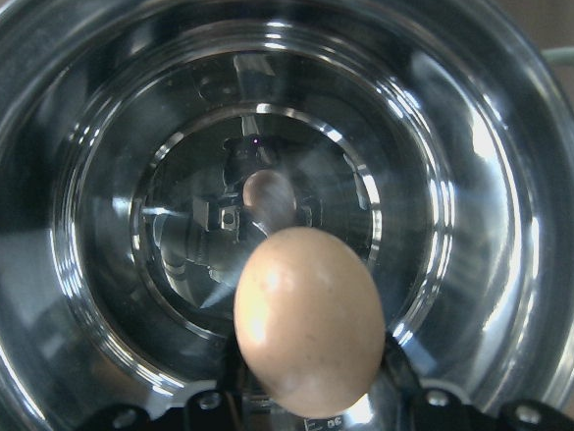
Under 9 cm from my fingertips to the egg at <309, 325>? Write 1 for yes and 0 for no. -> 1
